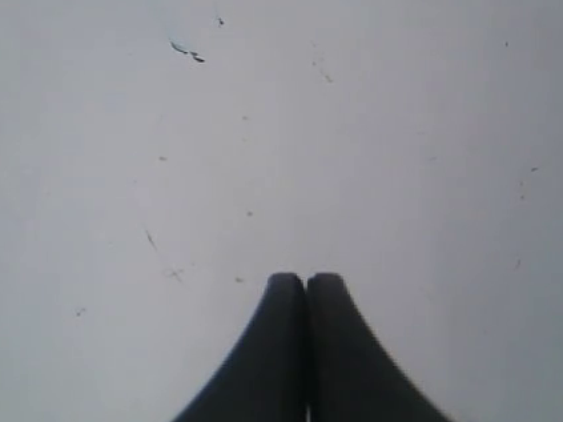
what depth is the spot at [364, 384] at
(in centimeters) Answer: The spot at [364, 384] sits about 8.2 cm away.
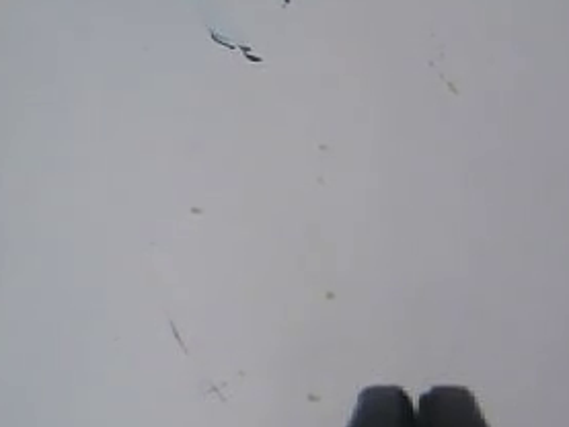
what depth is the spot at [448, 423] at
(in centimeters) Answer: The spot at [448, 423] sits about 10.3 cm away.
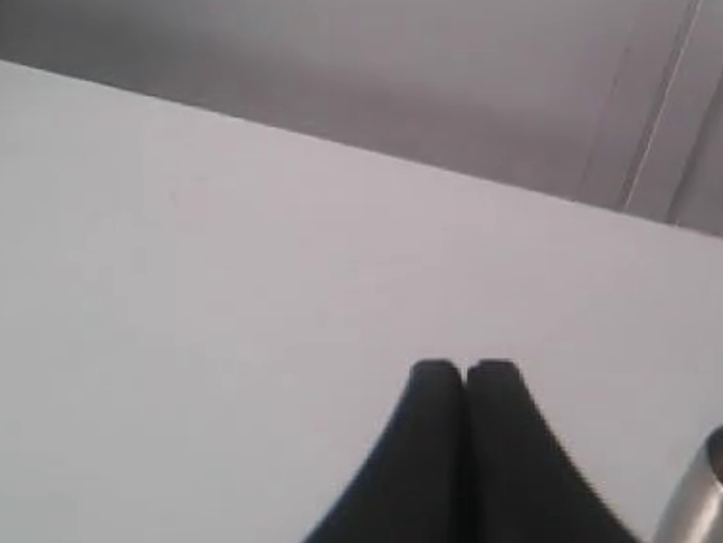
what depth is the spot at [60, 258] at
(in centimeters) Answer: The spot at [60, 258] sits about 53.0 cm away.
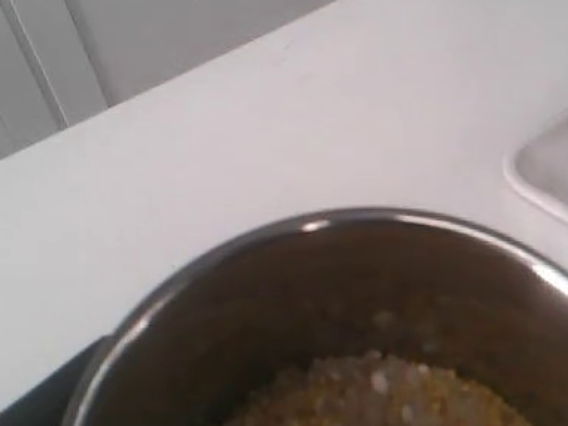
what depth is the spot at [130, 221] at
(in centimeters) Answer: The spot at [130, 221] sits about 40.3 cm away.
